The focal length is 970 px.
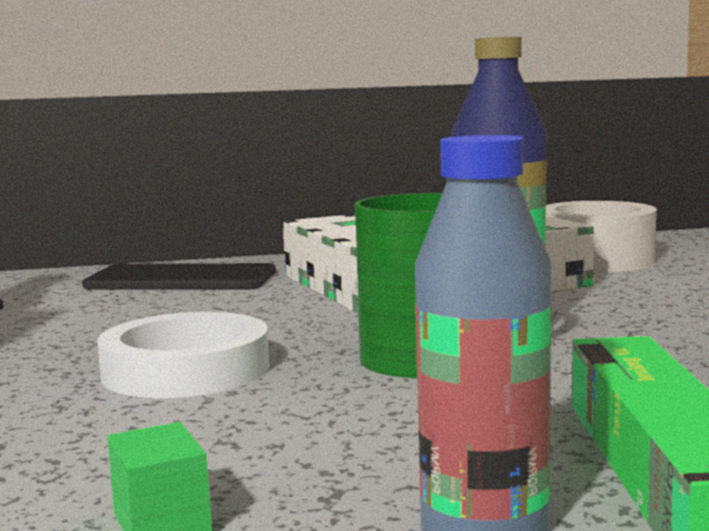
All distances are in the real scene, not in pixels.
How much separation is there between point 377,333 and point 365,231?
0.061 meters

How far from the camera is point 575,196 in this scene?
1.003 metres

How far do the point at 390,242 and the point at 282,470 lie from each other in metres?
0.164

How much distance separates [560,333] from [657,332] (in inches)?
2.52

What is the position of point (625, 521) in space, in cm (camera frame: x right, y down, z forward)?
(10.7, 10.1, 38.2)

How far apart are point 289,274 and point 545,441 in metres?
0.510

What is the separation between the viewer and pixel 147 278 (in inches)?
32.77

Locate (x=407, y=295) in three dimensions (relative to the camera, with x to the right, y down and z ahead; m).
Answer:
(0.030, 0.017, 0.558)

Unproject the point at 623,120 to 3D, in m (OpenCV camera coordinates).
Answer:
(0.278, -0.150, 0.996)

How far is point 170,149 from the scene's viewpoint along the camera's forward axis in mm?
929

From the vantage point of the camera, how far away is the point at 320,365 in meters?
0.598

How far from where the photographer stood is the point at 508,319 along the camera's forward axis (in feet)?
1.118

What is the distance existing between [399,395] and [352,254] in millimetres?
197

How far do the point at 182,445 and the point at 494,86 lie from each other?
334mm

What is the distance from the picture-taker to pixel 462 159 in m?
0.342

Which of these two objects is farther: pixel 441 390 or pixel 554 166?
pixel 554 166

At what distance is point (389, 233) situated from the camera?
55.5 cm

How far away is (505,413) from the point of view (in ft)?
1.140

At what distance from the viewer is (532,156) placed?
615 millimetres
